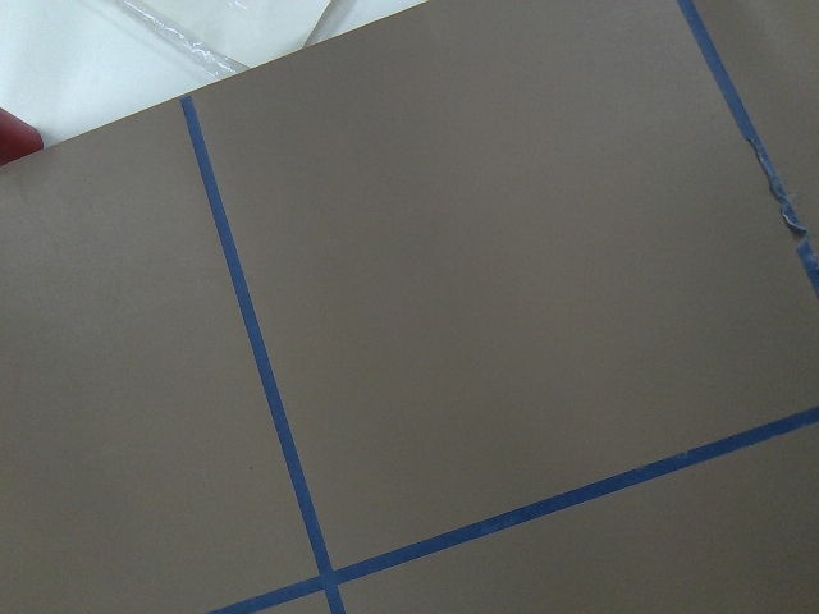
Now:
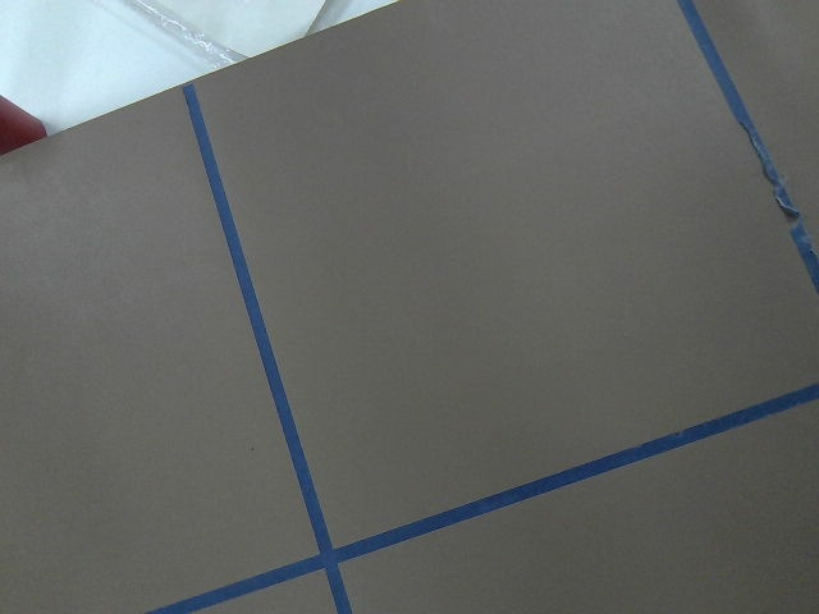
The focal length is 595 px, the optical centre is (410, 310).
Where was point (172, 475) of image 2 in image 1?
[170, 494]
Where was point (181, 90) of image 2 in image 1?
[179, 101]
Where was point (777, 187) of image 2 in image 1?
[784, 204]
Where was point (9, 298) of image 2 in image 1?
[5, 314]
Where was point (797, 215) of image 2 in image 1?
[804, 233]
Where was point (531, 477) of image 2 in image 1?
[534, 499]
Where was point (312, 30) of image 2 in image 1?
[312, 39]
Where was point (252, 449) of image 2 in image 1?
[251, 468]
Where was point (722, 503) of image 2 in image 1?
[726, 525]
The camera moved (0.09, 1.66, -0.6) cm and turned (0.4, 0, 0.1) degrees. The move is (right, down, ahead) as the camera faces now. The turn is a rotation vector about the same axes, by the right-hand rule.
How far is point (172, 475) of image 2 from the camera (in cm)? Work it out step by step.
Match in image 1: (170, 494)
Lens distortion: small
Without the rotation = (170, 494) rotated by (-0.4, 0, -0.1) degrees = (170, 499)
Disparity in y = 499 − 475 = 24 px
Pixels from centre = 499 − 310 = 189 px
Depth = (focal length × move down − pixels from centre × move ahead) / disparity = (595 × 1.66 − 189 × (-0.6)) / 24 = (987.7 − (-113.4)) / 24 = 1101.1 / 24 = 45.9 cm
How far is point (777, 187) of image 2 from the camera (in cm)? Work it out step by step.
Match in image 1: (784, 204)
Lens distortion: small
Without the rotation = (784, 204) rotated by (-0.4, 0, -0.1) degrees = (783, 208)
Disparity in y = 208 − 187 = 21 px
Pixels from centre = 208 − 310 = -102 px
Depth = (focal length × move down − pixels from centre × move ahead) / disparity = (595 × 1.66 − (-102) × (-0.6)) / 21 = (987.7 − 61.2) / 21 = 926.5 / 21 = 44.1 cm
